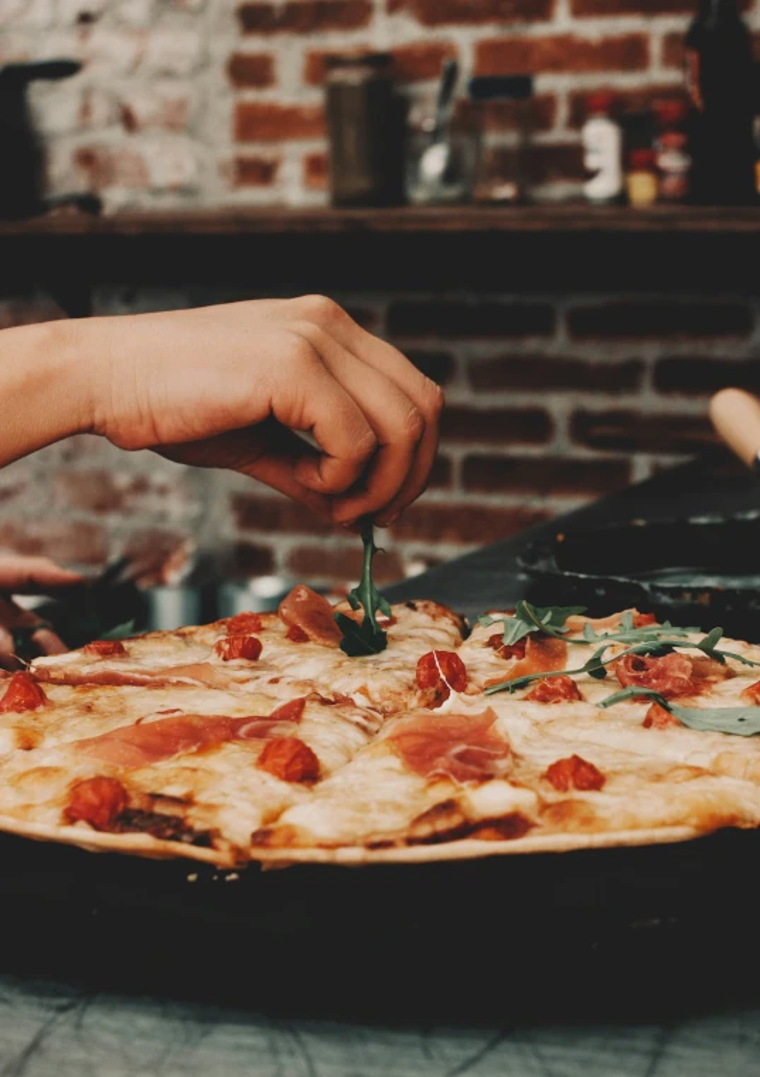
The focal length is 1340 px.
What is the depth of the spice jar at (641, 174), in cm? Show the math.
Edges: (641, 148), (641, 207)
Real span ≈ 10.0 cm
Span in the image = 207 − 148 = 59 px
Distance = focal length × real span ÷ span in the image = 1340 × 10.0 ÷ 59 = 227.1 cm
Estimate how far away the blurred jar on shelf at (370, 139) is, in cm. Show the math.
Edges: (366, 53), (369, 206)
Real span ≈ 27.0 cm
Span in the image = √((369 − 366)² + (206 − 53)²) = 153 px
Distance = focal length × real span ÷ span in the image = 1340 × 27.0 ÷ 153 = 236.5 cm
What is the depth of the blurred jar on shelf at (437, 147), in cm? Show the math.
Edges: (456, 102), (456, 204)
Real span ≈ 17.8 cm
Span in the image = 204 − 102 = 102 px
Distance = focal length × real span ÷ span in the image = 1340 × 17.8 ÷ 102 = 233.8 cm
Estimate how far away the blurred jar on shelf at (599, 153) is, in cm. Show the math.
Edges: (600, 90), (603, 203)
Real span ≈ 19.2 cm
Span in the image = √((603 − 600)² + (203 − 90)²) = 113 px
Distance = focal length × real span ÷ span in the image = 1340 × 19.2 ÷ 113 = 227.7 cm
